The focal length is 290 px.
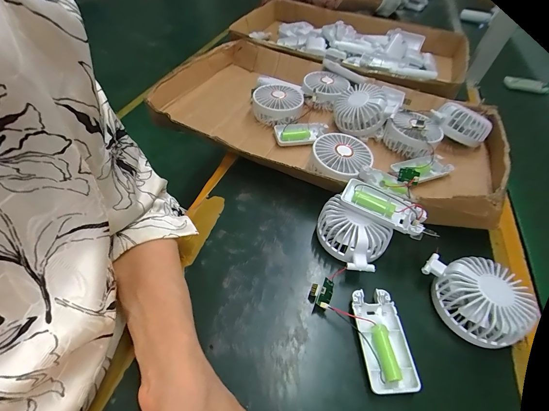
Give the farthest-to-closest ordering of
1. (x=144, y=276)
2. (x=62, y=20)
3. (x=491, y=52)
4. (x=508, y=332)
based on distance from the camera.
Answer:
(x=491, y=52) → (x=508, y=332) → (x=144, y=276) → (x=62, y=20)

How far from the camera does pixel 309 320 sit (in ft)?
0.995

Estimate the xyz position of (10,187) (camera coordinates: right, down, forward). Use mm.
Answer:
(-142, -10, 156)

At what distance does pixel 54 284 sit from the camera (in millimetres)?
184

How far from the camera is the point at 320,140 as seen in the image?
42.6cm

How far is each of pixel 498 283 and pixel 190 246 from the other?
336 mm

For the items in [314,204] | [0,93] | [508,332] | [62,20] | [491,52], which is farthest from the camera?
[491,52]

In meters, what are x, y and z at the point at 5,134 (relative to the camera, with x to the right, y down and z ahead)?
(-0.140, -0.037, 0.151)

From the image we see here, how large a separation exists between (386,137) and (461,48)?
0.483 meters

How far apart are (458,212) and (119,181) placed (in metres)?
0.374

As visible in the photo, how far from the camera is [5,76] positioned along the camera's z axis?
0.136 m

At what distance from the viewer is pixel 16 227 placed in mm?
161

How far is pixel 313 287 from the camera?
0.315m

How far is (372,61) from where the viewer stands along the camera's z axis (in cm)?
62.0

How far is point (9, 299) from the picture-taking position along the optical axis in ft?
0.538

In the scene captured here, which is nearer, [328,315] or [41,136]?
[41,136]

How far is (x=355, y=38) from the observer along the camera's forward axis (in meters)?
0.714

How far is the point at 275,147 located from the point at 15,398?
0.402 m

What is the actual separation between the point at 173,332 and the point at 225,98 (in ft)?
1.466

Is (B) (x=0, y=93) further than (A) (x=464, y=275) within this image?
No

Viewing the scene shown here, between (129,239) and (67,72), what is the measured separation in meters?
0.150

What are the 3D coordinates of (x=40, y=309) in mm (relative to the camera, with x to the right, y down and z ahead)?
(-144, 64, 179)

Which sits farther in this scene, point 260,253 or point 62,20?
point 260,253
